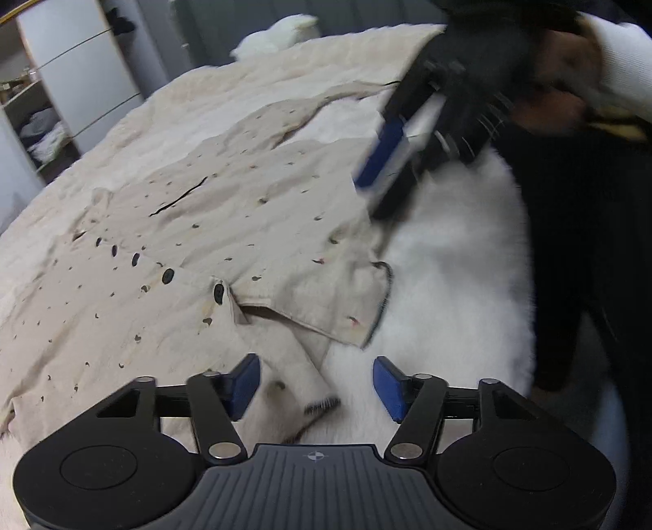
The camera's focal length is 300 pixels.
> From where this photo was taken, how far away is the beige shirt near <253, 212>? I need it in cm. No need to be exact.
Roughly 31 centimetres.
> Could you estimate how far the white fluffy bed cover near <448, 261> is from the camera? I need it in cm. No need to be exact.
Roughly 20 centimetres.
> Depth reading at pixel <150, 78>? I need it in cm. No need to be exact.
Roughly 161 centimetres.
> What is the distance between the camera and pixel <434, 230>? I need it in cm. No need to be exact.
Roughly 22 centimetres.
> What is the depth value of pixel <159, 299>? I need it in cm. No need to be exact.
Roughly 25 centimetres.
> Which is the far one, pixel <338, 433> or pixel <334, 182>?
Pixel <334, 182>.
> From the camera, how far is pixel <299, 228>? I need it in cm. No need to be exact.
Roughly 27 centimetres.
> Find the distance between pixel <91, 370> and the camera. I need it in cm. No need to be exact.
Roughly 21 centimetres.
